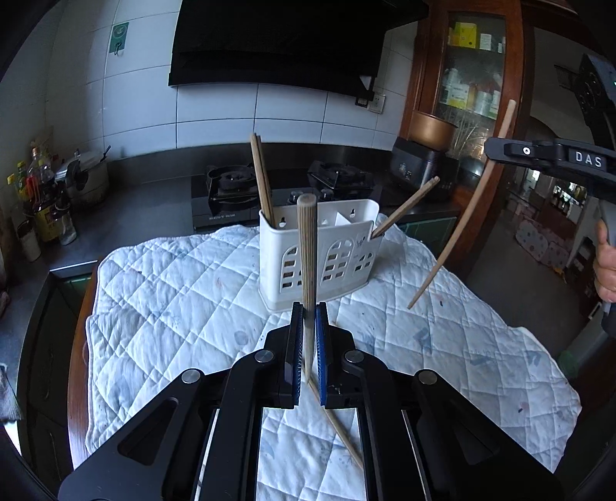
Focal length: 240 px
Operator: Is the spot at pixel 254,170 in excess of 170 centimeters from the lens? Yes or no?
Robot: no
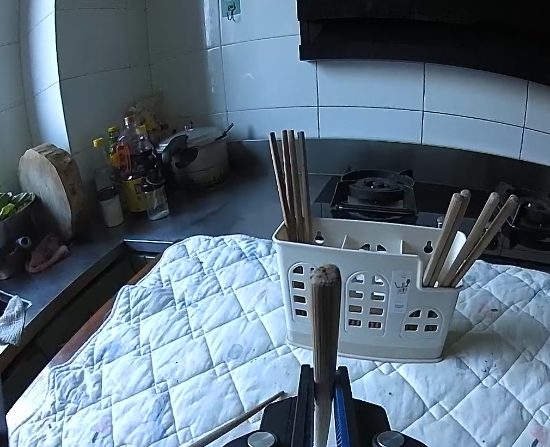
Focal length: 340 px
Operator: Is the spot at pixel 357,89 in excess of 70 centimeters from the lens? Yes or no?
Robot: yes
